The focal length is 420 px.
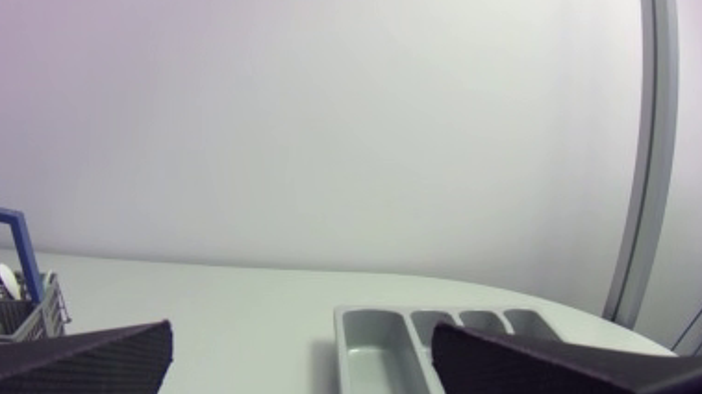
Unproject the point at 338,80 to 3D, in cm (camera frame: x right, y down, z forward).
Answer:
(-2.1, -21.0, 74.0)

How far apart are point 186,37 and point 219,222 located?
0.357m

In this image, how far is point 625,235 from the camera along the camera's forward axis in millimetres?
627

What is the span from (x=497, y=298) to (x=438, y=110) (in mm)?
358

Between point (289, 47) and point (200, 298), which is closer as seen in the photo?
point (200, 298)

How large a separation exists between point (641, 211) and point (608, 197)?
0.261 m

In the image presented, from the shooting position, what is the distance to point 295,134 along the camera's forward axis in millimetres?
752

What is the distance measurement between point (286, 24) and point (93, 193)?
0.500 m

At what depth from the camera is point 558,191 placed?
82.1 cm

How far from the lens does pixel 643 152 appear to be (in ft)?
1.914

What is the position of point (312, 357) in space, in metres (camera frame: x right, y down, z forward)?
(-0.045, 0.197, 0.488)

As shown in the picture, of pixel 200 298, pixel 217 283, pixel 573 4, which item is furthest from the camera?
pixel 573 4

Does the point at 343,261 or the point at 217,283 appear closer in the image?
the point at 217,283

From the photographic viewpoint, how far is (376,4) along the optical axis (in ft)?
2.355

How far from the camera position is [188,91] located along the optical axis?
714 mm

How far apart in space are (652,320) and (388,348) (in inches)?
34.40

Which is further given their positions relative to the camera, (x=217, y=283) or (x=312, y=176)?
(x=312, y=176)

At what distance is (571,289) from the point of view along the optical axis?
873 millimetres

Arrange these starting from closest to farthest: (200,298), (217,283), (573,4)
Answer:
(200,298) → (217,283) → (573,4)

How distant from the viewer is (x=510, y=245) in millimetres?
835

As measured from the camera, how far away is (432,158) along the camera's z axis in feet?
2.575

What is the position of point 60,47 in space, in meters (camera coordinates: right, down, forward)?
(-0.572, -0.317, 0.661)

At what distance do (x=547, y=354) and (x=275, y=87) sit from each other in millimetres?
725
